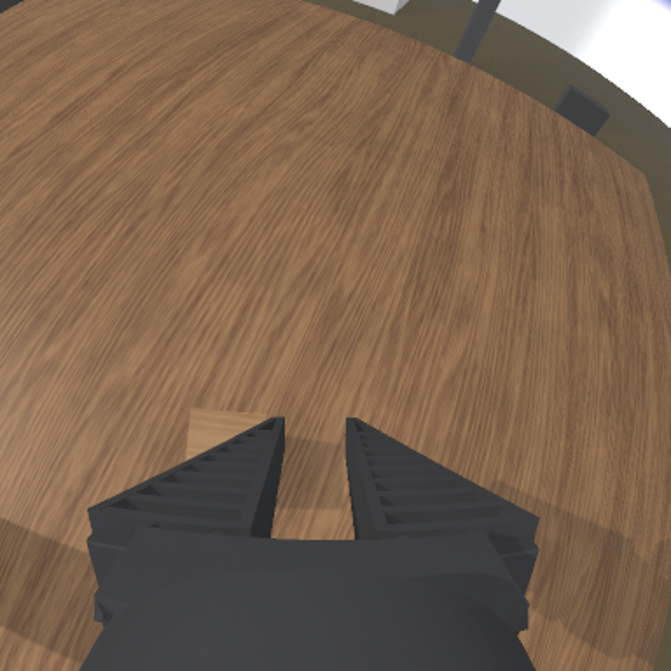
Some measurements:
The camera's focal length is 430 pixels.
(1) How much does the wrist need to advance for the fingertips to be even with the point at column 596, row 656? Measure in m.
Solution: 0.021 m.
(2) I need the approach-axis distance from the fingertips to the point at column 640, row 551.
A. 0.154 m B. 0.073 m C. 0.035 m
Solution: B.
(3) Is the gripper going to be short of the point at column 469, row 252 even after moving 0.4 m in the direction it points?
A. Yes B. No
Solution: B.
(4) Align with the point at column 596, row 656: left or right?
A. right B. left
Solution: A.
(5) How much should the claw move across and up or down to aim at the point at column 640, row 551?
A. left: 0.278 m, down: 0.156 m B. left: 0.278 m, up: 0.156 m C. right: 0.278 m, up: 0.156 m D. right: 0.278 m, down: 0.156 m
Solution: D.
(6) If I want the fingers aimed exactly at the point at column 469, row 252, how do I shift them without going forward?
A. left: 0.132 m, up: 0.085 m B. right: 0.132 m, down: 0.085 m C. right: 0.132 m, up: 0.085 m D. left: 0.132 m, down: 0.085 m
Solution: C.
